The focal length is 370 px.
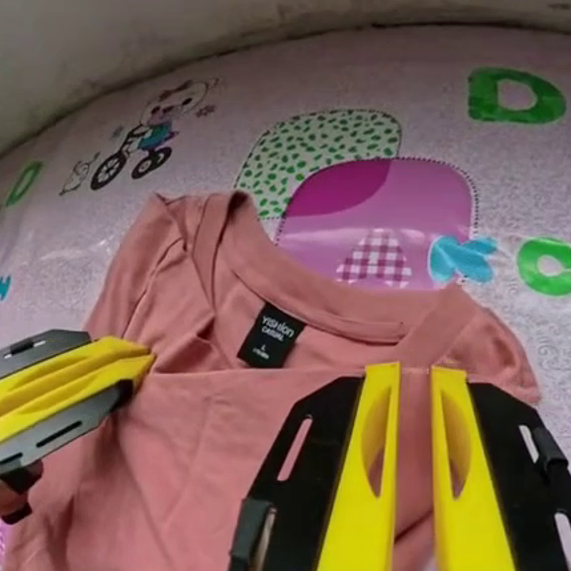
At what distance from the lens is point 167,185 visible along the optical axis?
0.40 metres

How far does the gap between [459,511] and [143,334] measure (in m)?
0.28

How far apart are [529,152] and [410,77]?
0.509ft

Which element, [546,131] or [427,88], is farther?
[427,88]

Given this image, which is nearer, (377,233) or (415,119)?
(377,233)

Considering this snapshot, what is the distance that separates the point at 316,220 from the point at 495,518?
253 mm

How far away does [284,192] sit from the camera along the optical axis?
1.047ft

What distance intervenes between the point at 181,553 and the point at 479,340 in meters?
0.23

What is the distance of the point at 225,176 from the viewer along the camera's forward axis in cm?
36.1

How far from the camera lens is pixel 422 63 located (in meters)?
0.35

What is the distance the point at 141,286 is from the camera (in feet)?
1.05

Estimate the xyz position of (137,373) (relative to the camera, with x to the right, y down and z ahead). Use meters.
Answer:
(-0.108, 0.056, 0.259)

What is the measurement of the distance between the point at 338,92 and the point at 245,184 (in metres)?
0.14

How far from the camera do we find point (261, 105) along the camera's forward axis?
40.3 centimetres

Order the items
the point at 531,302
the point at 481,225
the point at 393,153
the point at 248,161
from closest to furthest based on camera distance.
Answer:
the point at 531,302 → the point at 481,225 → the point at 393,153 → the point at 248,161

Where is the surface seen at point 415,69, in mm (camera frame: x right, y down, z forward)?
(117, -233, 349)

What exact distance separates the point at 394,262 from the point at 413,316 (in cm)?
4.6

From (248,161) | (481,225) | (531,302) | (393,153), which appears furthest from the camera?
(248,161)

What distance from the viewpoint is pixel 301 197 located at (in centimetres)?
30.6

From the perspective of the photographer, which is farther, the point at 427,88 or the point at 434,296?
the point at 427,88

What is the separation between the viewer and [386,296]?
231mm

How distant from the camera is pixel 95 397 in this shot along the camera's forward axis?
24.0 centimetres

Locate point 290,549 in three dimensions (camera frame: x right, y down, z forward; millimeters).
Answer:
(-2, 48, 58)
